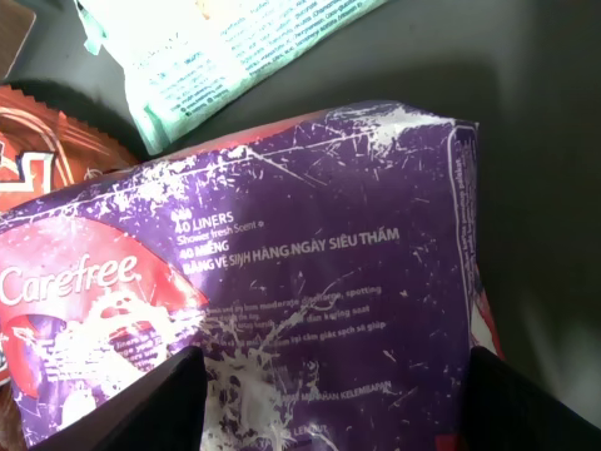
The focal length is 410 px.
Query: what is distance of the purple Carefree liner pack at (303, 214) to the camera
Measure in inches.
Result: 3.2 in.
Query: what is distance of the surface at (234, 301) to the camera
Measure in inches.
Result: 3.4 in.
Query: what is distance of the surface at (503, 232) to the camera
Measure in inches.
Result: 4.7 in.
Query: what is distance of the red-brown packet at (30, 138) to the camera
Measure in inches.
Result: 5.6 in.
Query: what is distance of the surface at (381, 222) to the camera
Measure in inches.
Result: 3.1 in.
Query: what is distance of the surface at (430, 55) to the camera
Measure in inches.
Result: 4.8 in.
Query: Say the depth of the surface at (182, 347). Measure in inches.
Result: 3.6 in.
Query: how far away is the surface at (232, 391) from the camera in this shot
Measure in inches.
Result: 3.5 in.
